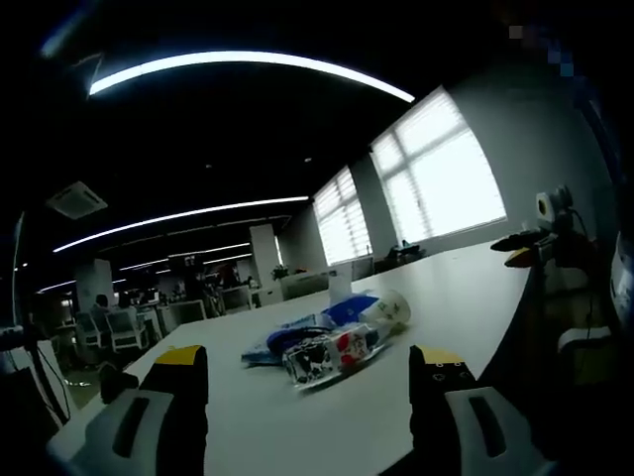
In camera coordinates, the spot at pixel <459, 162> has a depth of 186.6 centimetres.
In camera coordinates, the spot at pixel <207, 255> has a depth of 488.8 centimetres.
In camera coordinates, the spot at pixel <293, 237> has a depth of 539.7 centimetres.
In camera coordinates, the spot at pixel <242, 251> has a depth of 521.5 centimetres.
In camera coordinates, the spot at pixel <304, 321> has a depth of 51.1 centimetres.
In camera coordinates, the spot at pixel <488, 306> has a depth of 28.1 centimetres.
